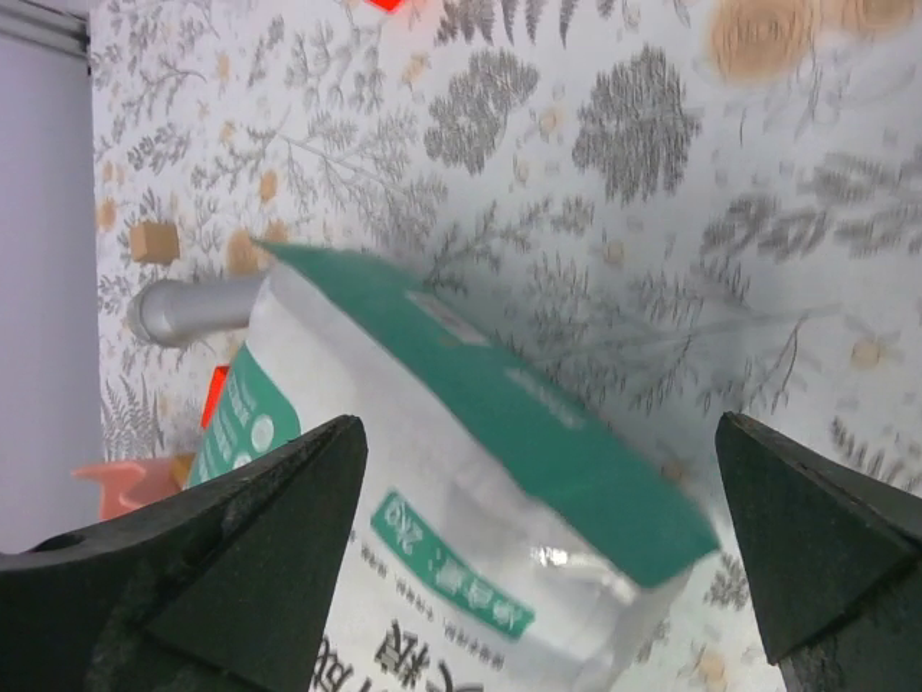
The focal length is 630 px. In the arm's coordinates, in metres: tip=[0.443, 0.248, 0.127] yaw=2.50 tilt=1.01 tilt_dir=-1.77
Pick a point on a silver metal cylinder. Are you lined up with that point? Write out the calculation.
Silver metal cylinder: at (179, 310)
Spot straight below the gripper: (715, 397)
Error right in the picture ~ -0.348 m
Error up in the picture ~ 0.046 m
Picture right, in the arm's axes = (cos(yaw), sin(yaw)) = (cos(2.50), sin(2.50)) = (-0.801, 0.598)
Picture up, in the arm's axes = (-sin(yaw), cos(yaw)) = (-0.598, -0.801)
Move = error right * picture right + error up * picture up = -0.348 * (-0.801, 0.598) + 0.046 * (-0.598, -0.801) = (0.251, -0.245) m
New position = tip + move = (0.443, 0.248) + (0.251, -0.245) = (0.694, 0.003) m
Distance to move = sqrt(0.251**2 + (-0.245)**2) = 0.351 m
Lined up (within 0.02 m)? 0.351 >= 0.02, so no
